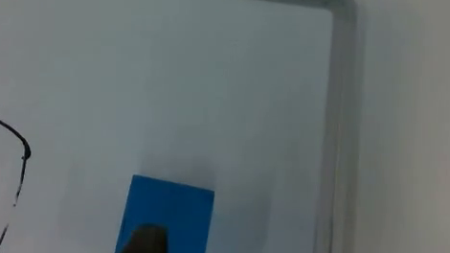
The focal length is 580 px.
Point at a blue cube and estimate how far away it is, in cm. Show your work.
Pixel: (180, 207)
Edge pixels: (123, 218), (207, 236)
Span in pixels = sqrt((207 - 123)^2 + (236 - 218)^2) = 86 px
Actual span: about 5.0 cm
Distance from the camera = focal length * actual span / span in pixels = 580 * 5.0 / 86 = 33.7 cm
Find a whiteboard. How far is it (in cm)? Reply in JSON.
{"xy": [123, 80], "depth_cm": 42.6}
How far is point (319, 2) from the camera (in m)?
0.448
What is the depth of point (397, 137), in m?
0.412
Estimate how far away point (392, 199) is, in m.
0.395
